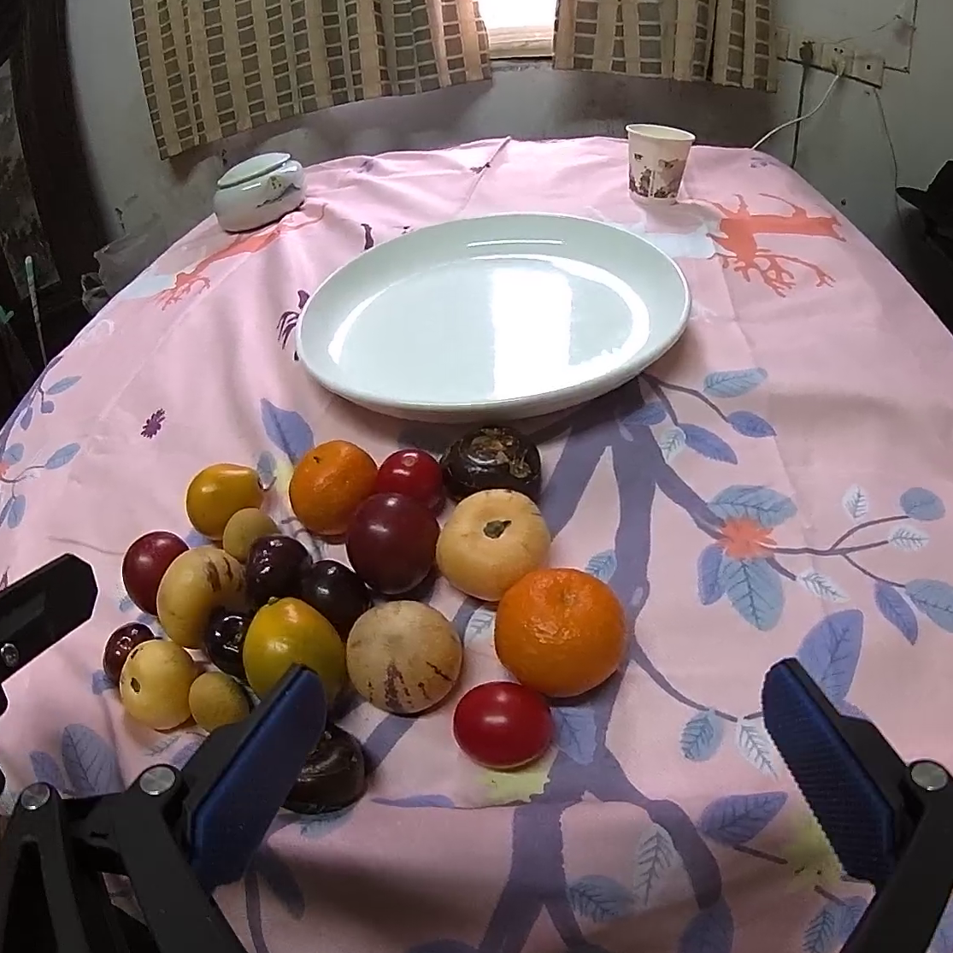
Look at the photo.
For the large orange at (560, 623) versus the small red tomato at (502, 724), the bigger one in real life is the large orange.
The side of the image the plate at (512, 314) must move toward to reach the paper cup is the right.
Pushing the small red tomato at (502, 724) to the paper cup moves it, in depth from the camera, farther
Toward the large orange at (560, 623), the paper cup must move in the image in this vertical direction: down.
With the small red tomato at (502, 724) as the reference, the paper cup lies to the right in the picture.
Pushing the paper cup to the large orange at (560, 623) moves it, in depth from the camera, closer
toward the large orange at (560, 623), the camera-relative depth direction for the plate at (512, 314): closer
